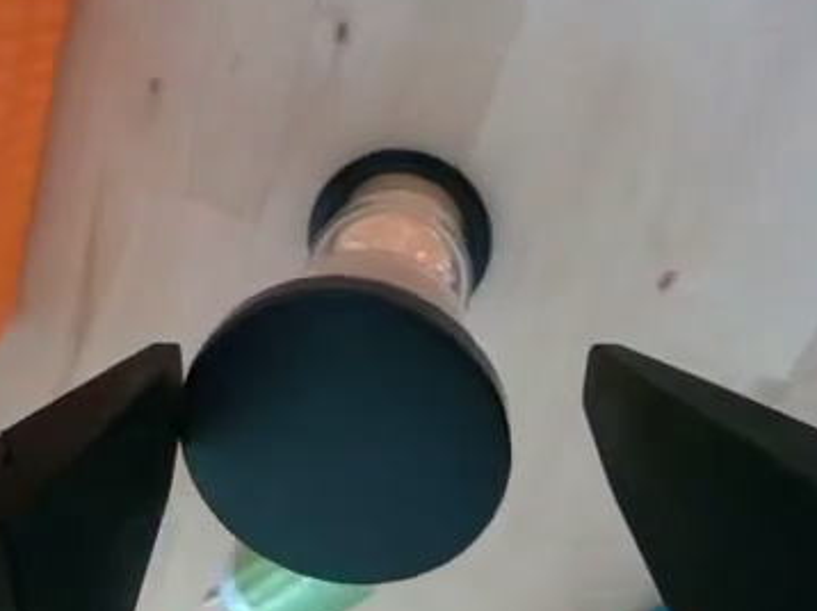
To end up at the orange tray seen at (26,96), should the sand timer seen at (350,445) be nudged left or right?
left
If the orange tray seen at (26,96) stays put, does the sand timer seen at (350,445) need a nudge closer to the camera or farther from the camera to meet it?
farther
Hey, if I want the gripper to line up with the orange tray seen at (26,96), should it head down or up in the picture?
up
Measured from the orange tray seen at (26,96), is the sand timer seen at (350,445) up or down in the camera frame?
down
